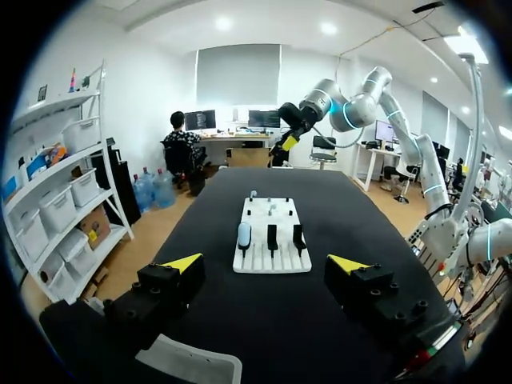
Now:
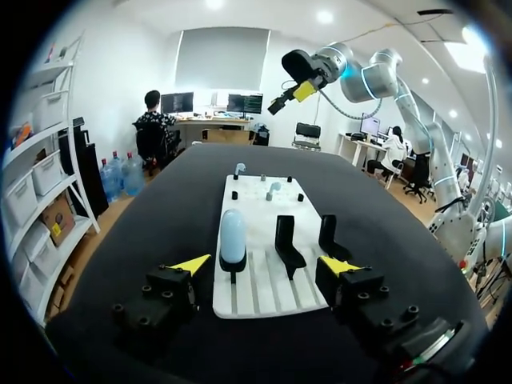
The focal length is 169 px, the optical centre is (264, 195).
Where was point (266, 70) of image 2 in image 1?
[281, 83]
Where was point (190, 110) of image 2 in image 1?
[213, 126]
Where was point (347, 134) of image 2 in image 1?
[363, 143]
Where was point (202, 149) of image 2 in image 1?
[228, 173]
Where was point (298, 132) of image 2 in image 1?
[314, 145]
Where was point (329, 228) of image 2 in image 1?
[298, 233]
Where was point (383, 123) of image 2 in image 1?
hidden
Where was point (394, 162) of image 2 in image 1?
[407, 167]
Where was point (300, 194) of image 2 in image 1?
[290, 211]
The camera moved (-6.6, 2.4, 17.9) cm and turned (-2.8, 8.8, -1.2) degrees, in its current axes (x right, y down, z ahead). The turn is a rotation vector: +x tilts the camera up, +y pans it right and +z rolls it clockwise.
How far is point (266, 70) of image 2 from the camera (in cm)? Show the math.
Match in image 1: (281, 83)
Lens distortion: too large to triangulate
Depth ≈ 222.8 cm
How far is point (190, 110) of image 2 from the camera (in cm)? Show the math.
Match in image 1: (213, 126)
Lens distortion: too large to triangulate
Depth ≈ 217.9 cm
